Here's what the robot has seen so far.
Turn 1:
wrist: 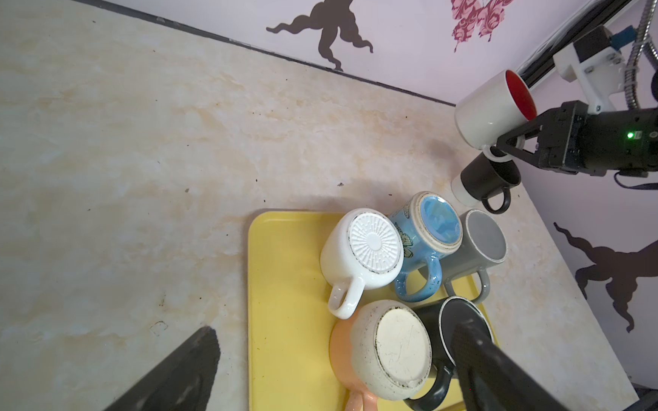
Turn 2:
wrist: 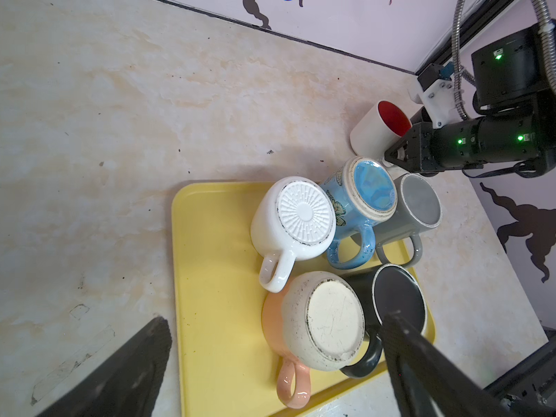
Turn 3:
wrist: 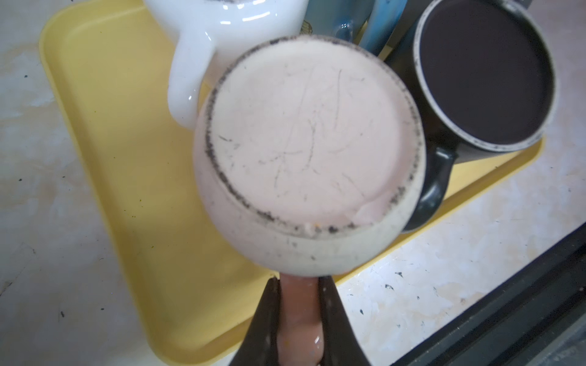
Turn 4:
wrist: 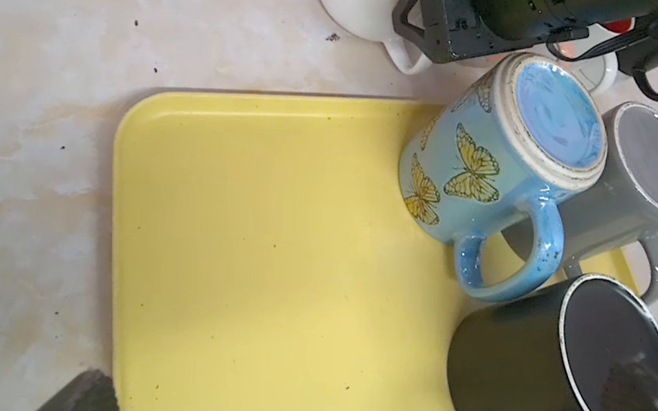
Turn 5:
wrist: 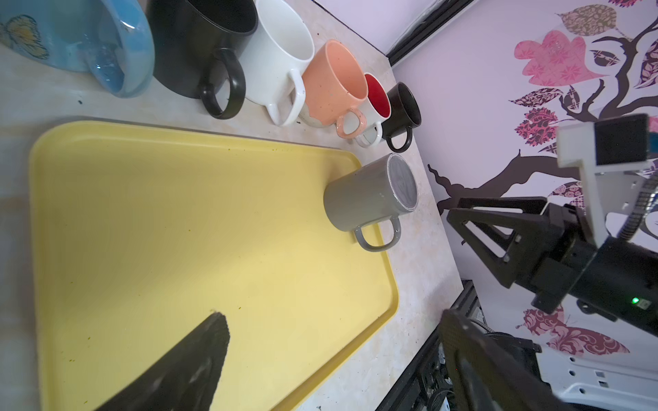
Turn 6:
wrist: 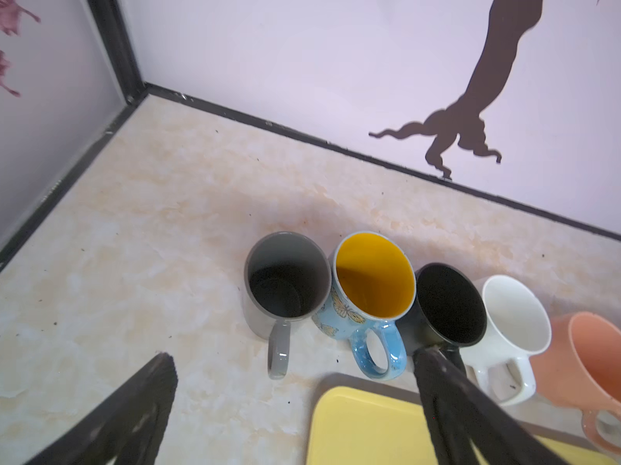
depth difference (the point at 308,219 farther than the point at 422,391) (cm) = 31.2
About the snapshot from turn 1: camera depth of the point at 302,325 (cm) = 32.0
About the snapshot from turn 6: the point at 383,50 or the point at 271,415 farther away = point at 383,50
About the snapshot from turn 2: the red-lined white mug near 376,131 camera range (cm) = 41.8
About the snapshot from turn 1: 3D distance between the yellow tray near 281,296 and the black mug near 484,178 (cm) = 42.7
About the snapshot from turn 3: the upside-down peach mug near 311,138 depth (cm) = 6.9
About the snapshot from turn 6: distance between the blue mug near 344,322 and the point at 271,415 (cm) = 12.5
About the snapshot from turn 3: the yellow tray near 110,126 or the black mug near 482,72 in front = black mug
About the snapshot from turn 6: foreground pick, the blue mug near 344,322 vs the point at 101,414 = point at 101,414
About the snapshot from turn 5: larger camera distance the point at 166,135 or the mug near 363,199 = mug near 363,199
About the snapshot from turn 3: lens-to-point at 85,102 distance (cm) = 16.0
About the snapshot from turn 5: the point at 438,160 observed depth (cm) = 73.4
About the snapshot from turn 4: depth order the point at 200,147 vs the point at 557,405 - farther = point at 200,147
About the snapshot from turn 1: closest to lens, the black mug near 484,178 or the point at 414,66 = black mug near 484,178
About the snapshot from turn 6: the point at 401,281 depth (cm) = 27.8
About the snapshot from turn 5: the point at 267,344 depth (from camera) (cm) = 23.4
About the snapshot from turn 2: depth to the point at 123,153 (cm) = 29.6
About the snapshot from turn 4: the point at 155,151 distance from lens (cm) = 31.0
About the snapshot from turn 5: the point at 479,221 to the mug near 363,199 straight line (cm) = 12.9
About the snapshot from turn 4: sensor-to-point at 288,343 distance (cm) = 31.0
